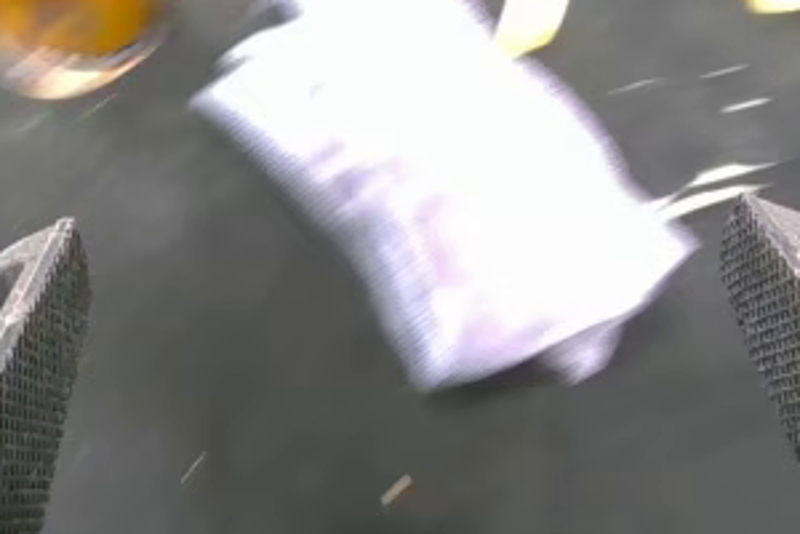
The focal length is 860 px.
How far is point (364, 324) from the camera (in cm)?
30.0
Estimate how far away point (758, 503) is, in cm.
29.6
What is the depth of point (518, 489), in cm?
28.5
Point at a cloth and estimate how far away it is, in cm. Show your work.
Location: (444, 158)
Endpoints: (335, 237), (542, 72)
Size in pixels = √((542 - 335)² + (237 - 72)²) = 265 px
Physical size ≈ 9.9 cm
Depth = focal length · physical size / size in pixels = 860 · 9.9 / 265 = 32.1 cm
